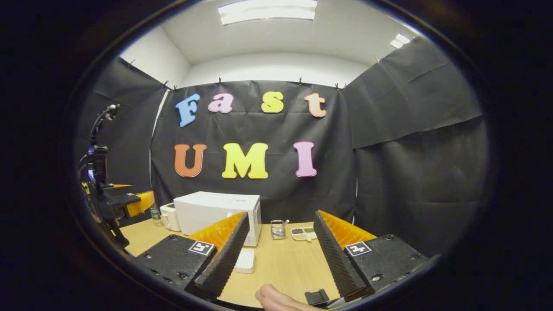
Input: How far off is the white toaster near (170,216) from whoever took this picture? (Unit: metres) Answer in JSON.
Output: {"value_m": 0.491}
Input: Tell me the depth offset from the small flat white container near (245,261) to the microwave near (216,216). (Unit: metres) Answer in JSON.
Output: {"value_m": 0.160}
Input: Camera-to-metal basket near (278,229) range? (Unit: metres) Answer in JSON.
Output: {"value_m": 0.699}
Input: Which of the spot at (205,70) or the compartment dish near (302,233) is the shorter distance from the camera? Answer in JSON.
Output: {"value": "compartment dish near (302,233)"}
